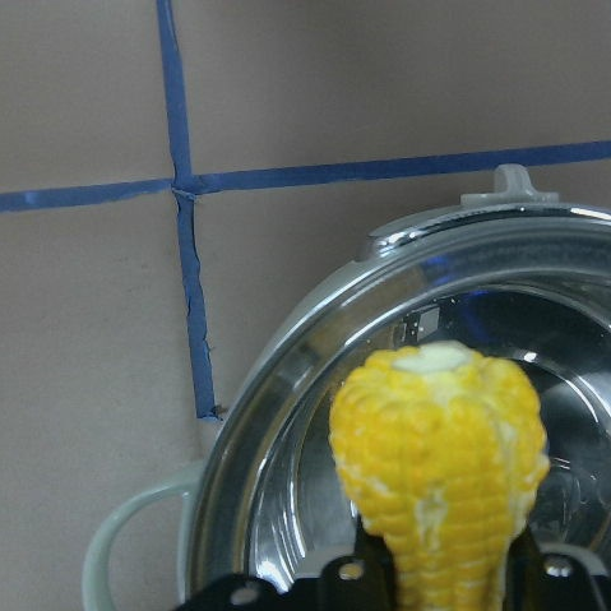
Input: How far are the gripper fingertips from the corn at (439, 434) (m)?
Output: 0.052 m.
